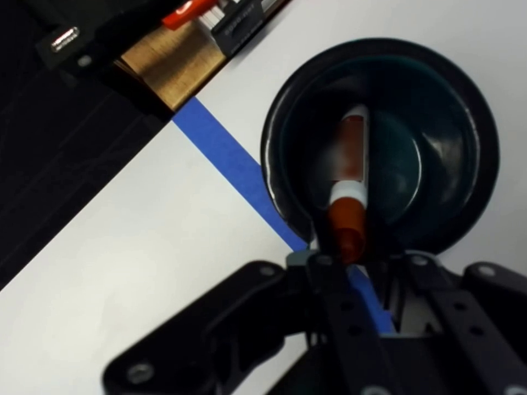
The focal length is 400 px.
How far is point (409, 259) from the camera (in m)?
0.127
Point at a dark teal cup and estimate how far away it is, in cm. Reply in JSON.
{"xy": [432, 152], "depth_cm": 20.5}
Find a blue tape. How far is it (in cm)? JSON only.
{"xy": [206, 132], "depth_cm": 28.0}
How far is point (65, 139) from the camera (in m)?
1.099
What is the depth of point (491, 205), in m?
0.259
